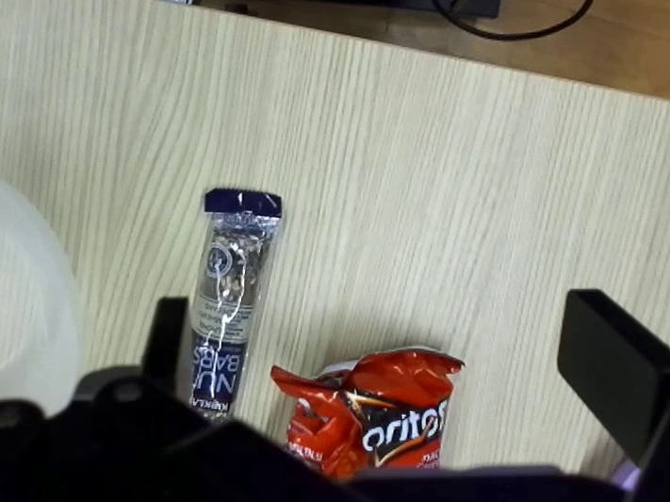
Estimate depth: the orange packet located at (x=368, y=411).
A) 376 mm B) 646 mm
A

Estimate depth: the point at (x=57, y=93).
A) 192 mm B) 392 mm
B

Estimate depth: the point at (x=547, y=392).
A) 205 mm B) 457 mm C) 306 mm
B

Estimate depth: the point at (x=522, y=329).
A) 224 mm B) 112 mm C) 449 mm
C

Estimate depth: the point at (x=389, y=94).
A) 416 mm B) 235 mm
A

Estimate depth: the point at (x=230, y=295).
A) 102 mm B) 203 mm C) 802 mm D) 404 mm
D

